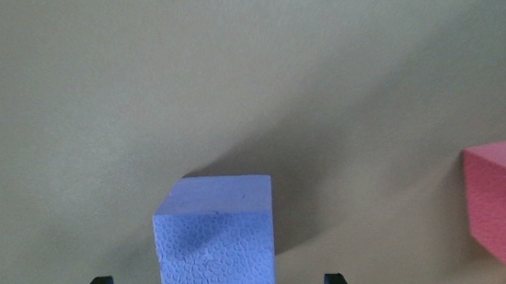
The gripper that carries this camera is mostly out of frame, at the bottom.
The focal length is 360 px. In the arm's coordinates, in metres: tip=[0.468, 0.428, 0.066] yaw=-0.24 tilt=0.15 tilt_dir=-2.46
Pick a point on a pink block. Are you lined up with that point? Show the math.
Pink block: pixel (500, 169)
Where the gripper would land: (220, 279)
Offset right in the picture ~ 0.142 m
Offset up in the picture ~ 0.042 m
Picture right, in the arm's axes = (cos(yaw), sin(yaw)) = (cos(-0.24), sin(-0.24)) = (0.971, -0.238)
Picture up, in the arm's axes = (-sin(yaw), cos(yaw)) = (0.238, 0.971)
Move = offset right * picture right + offset up * picture up = 0.142 * (0.971, -0.238) + 0.042 * (0.238, 0.971) = (0.148, 0.007) m
Target = tip + move = (0.468, 0.428) + (0.148, 0.007) = (0.616, 0.435) m
Length of the move = sqrt(0.148**2 + 0.007**2) = 0.148 m
Lined up (within 0.02 m)? 0.148 >= 0.02, so no
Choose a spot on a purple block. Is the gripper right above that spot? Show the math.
Purple block: pixel (214, 238)
Where the gripper would land: (220, 279)
Offset right in the picture ~ -0.002 m
Offset up in the picture ~ 0.021 m
Picture right, in the arm's axes = (cos(yaw), sin(yaw)) = (cos(-0.24), sin(-0.24)) = (0.971, -0.238)
Picture up, in the arm's axes = (-sin(yaw), cos(yaw)) = (0.238, 0.971)
Move = offset right * picture right + offset up * picture up = -0.002 * (0.971, -0.238) + 0.021 * (0.238, 0.971) = (0.003, 0.021) m
Target = tip + move = (0.468, 0.428) + (0.003, 0.021) = (0.471, 0.449) m
Length of the move = sqrt(0.003**2 + 0.021**2) = 0.021 m
Lined up (within 0.02 m)? 0.021 >= 0.02, so no
